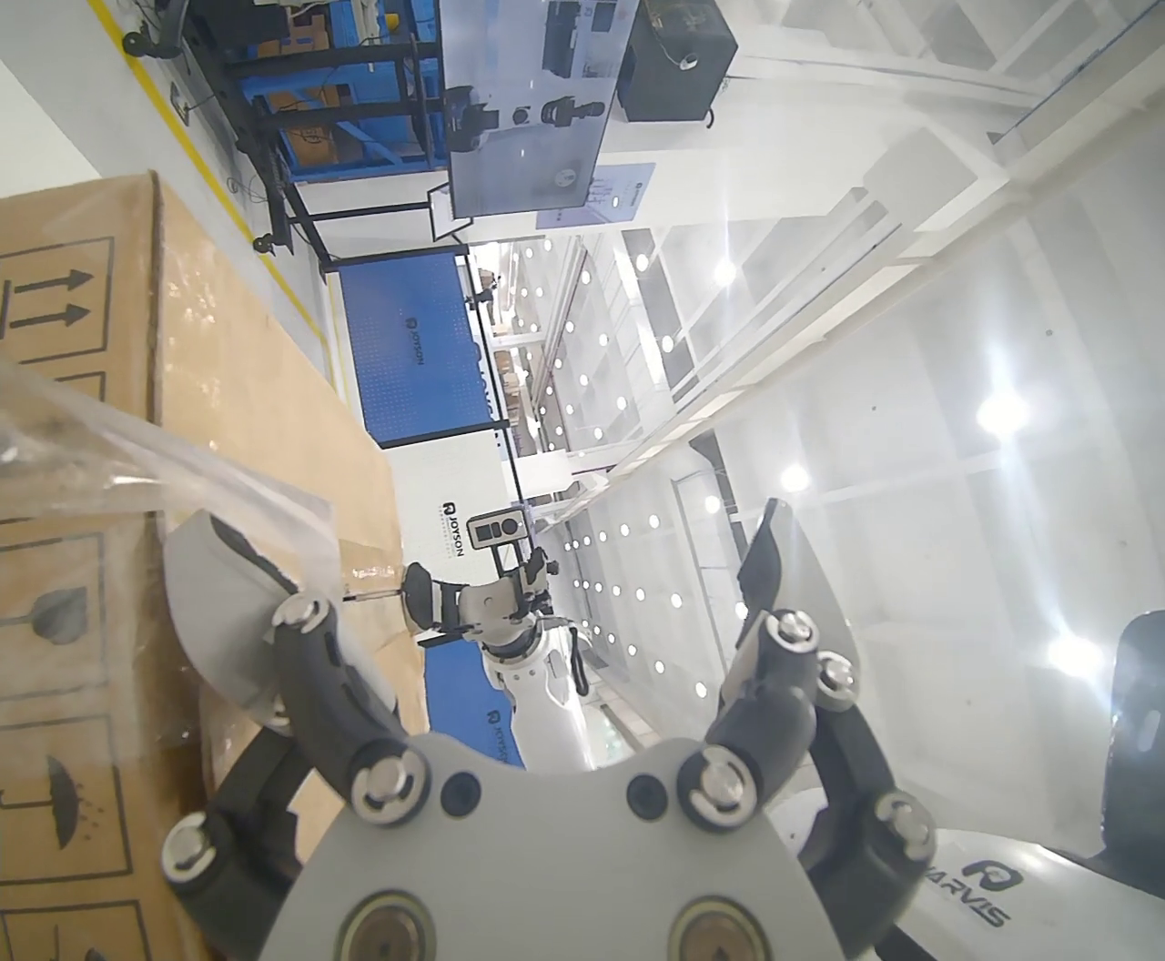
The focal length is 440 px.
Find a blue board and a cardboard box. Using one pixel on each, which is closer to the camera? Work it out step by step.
Blue board: pixel (414, 348), depth: about 333.1 cm
Cardboard box: pixel (119, 301), depth: about 9.8 cm
Comparison: 9.8 < 333.1
Closer: cardboard box
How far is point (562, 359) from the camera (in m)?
6.351
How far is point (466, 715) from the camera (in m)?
2.934
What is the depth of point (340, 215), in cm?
274.9
